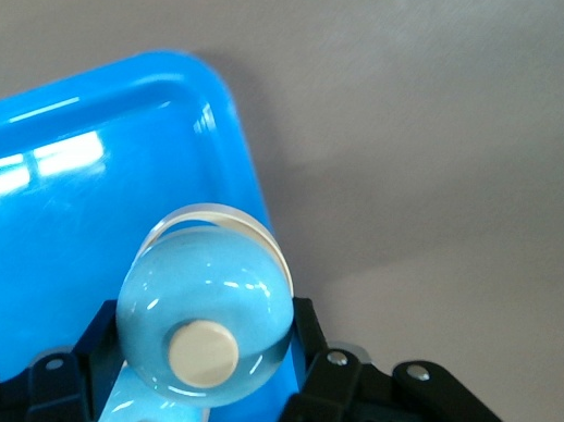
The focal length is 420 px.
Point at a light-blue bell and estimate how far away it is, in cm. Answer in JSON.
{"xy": [204, 311], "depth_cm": 11.8}
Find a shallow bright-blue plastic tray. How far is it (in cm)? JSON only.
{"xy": [22, 200], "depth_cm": 24.5}
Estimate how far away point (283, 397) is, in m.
0.22
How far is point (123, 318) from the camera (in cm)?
12.9
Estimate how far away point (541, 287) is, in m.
0.23
